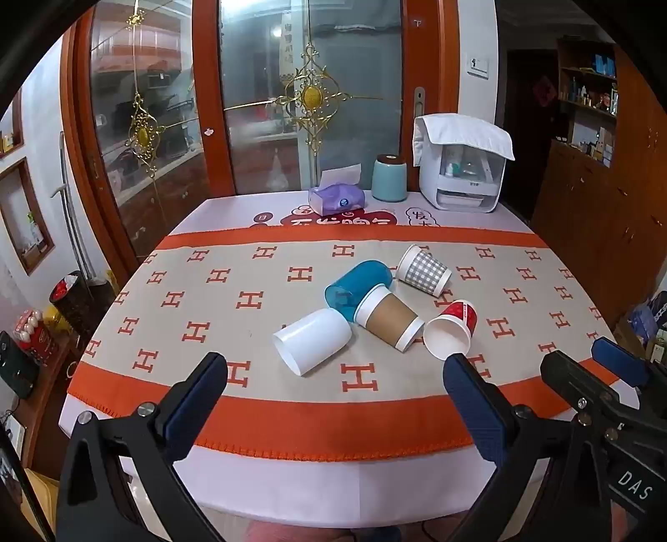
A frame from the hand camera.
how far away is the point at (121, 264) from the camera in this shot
Its depth is about 103.2cm.
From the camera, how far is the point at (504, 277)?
47.3cm from the camera.
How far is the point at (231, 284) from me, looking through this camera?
The camera is 47.5cm from the point at (231, 284).
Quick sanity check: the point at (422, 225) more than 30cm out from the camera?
Yes.
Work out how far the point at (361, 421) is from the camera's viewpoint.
The depth is 27.8cm.
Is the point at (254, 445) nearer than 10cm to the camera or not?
No.
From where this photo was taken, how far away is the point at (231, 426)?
Somewhere near 26.9cm.
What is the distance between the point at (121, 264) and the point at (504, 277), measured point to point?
I get 161.2cm.
